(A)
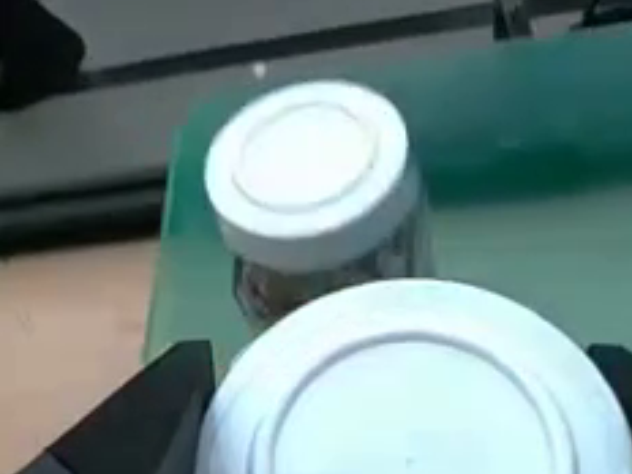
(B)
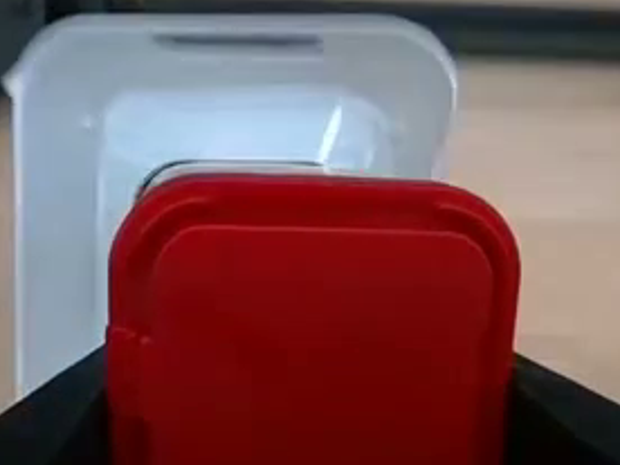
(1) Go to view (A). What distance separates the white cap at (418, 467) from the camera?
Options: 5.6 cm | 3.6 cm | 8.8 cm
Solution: 8.8 cm
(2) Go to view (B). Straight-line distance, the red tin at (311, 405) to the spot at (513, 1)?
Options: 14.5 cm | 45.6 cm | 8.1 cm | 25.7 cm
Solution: 25.7 cm
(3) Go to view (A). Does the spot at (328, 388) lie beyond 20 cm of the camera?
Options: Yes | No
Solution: No
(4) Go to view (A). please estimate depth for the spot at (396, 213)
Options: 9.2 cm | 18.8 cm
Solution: 18.8 cm
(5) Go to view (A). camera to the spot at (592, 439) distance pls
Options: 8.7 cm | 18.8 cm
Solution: 8.7 cm
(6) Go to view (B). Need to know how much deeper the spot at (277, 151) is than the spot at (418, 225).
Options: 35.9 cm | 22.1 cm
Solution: 22.1 cm
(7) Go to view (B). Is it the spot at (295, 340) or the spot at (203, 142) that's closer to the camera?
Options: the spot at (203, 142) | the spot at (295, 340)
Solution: the spot at (295, 340)
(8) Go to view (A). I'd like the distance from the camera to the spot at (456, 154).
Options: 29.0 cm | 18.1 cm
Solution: 29.0 cm
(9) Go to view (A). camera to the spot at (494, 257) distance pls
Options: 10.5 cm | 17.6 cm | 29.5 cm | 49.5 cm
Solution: 29.5 cm
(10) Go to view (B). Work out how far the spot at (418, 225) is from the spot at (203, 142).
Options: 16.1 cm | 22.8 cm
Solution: 22.8 cm
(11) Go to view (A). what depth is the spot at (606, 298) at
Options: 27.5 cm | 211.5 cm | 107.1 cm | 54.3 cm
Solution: 27.5 cm
